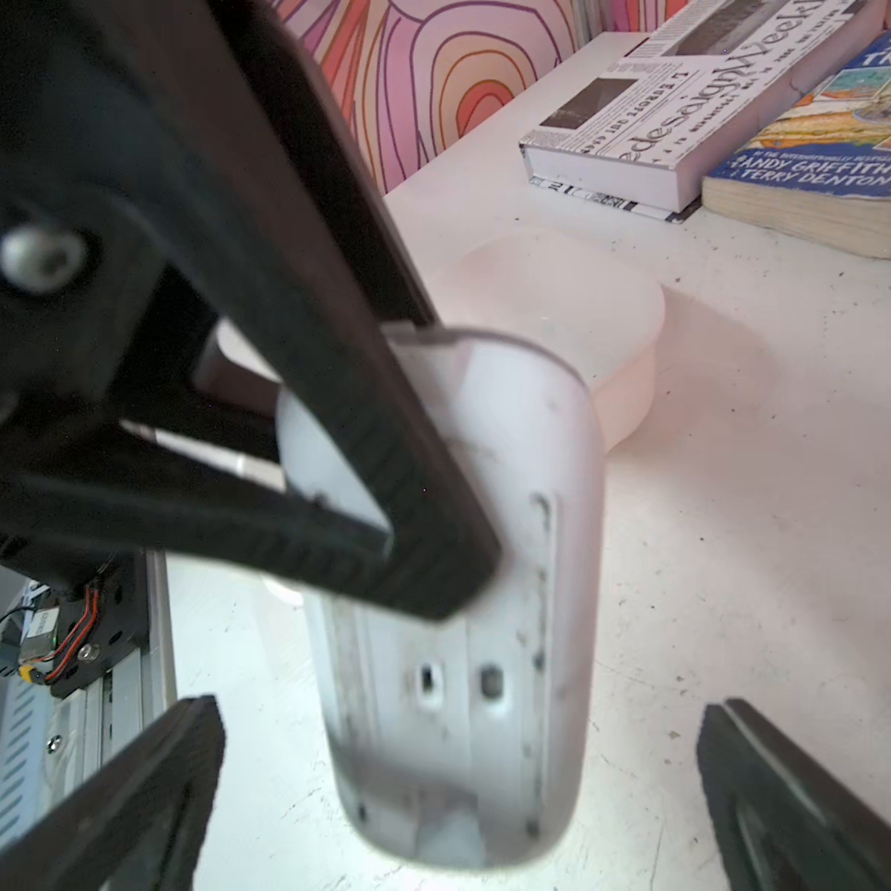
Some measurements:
How far to the side of the end effector does the book at pixel (847,165) lie?
=> Right: 228 mm.
up or down, tool frame, gripper line to the book at pixel (847,165), how far
=> Up: 94 mm.
How much more forward travel do the fingers need to be level with the book at pixel (847,165)?
=> 281 mm.
